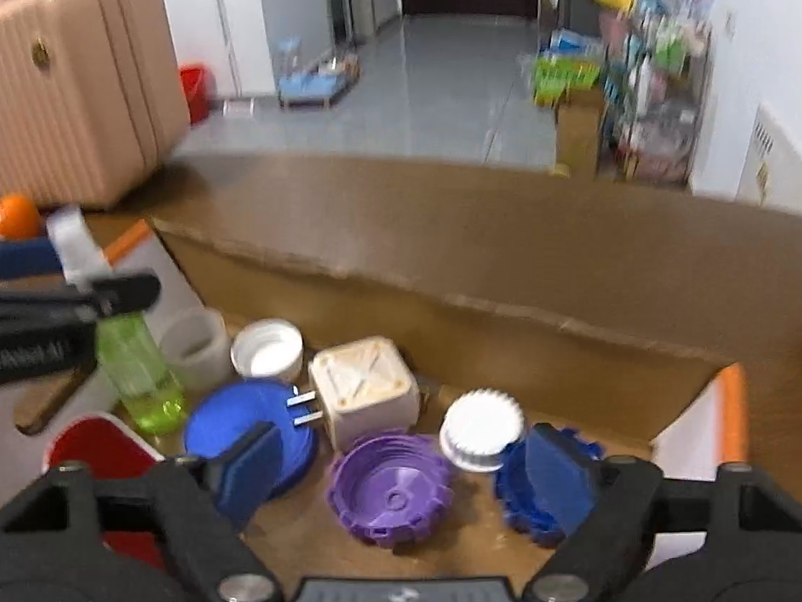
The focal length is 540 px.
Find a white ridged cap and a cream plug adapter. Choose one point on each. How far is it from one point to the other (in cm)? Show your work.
White ridged cap: pixel (484, 427), depth: about 24.0 cm
Cream plug adapter: pixel (364, 388), depth: about 24.0 cm
Gap in the image plane: about 5.8 cm
Depth gap = 24.0 - 24.0 = 0.0 cm
Straight-line distance = sqrt(gap in the image plane^2 + depth gap^2) = sqrt(5.8^2 + 0.0^2) = 5.8 cm
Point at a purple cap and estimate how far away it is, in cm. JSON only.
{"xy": [392, 495], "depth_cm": 21.4}
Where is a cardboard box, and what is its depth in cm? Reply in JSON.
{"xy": [530, 360], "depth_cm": 23.8}
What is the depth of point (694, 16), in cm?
157.8
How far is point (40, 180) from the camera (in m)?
0.439
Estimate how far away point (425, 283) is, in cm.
35.0
